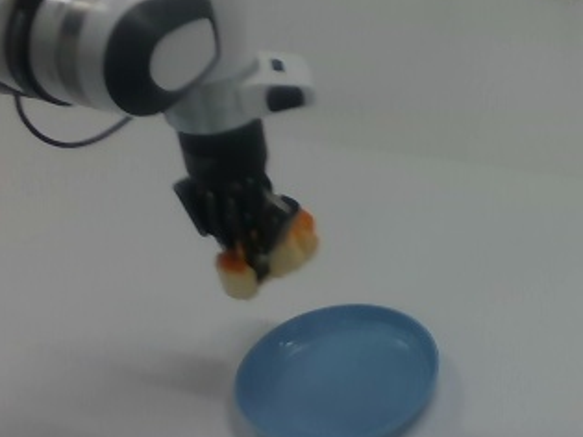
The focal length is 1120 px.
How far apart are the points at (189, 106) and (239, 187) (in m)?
0.103
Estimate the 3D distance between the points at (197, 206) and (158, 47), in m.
0.261
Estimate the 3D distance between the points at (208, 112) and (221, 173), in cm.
6.4
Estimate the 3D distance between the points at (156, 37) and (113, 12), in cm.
3.5
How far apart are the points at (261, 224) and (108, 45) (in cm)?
27.9
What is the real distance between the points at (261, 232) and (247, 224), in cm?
3.1
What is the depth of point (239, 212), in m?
1.004
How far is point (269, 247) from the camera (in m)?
1.018
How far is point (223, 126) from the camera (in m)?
0.935
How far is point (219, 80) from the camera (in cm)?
91.2
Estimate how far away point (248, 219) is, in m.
1.016
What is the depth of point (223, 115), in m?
0.930
